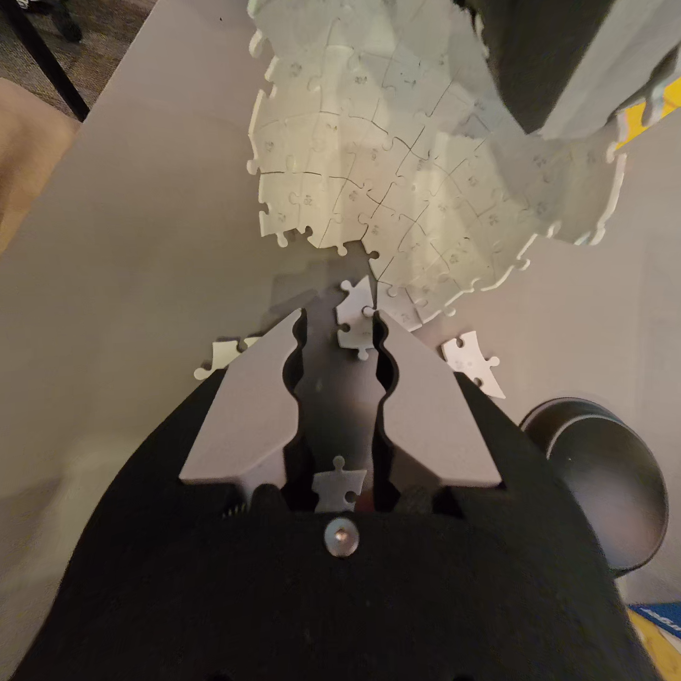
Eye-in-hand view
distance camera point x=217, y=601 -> 4.2 cm or so.
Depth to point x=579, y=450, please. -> Point x=579, y=450 sits about 14.9 cm away.
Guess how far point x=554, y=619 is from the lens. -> It's roughly 4.1 cm from the lens.
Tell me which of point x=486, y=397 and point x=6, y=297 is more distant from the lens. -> Probably point x=6, y=297.
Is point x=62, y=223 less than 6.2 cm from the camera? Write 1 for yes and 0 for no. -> 0
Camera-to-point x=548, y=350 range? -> It's roughly 17.6 cm from the lens.
